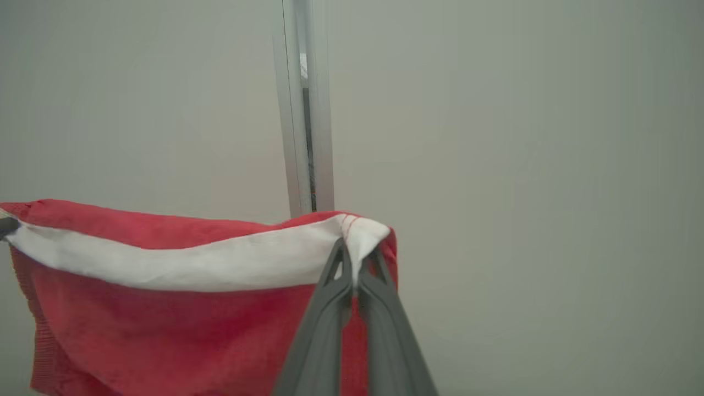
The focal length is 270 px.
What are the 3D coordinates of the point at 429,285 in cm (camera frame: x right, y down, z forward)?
(13.8, 15.6, 47.8)

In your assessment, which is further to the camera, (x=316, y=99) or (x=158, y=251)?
(x=316, y=99)

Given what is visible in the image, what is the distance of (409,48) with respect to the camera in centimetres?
41.2

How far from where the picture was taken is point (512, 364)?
19.64 inches

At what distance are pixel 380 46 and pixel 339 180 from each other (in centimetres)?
21.8

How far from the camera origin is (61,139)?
43.3 cm

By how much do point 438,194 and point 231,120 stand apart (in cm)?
35.7

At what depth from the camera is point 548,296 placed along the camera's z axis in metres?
0.469

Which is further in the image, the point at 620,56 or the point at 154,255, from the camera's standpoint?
the point at 620,56

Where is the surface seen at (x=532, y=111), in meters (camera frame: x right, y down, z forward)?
(0.284, -0.134, 0.419)

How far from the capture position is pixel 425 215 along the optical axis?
0.457 metres

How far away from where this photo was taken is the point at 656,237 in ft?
1.442

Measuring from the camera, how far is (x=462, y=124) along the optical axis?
0.428 metres

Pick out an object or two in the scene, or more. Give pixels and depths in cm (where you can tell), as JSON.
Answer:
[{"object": "red knitted garment", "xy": [164, 330]}, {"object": "silver upright rail", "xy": [320, 110], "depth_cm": 43.7}]

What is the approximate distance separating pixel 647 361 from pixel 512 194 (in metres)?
0.438

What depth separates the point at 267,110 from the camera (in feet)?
1.409

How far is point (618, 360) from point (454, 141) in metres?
0.528
